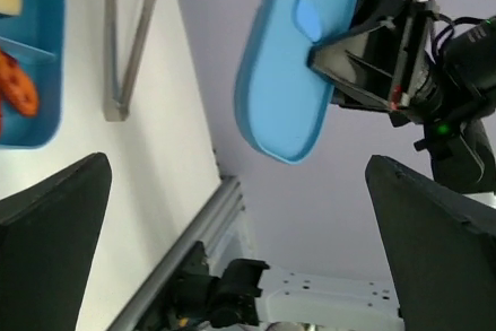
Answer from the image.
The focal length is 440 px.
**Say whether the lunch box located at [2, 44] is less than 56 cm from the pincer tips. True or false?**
True.

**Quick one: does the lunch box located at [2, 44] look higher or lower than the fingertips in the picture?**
Higher.

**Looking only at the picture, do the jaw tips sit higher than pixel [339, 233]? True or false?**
True.

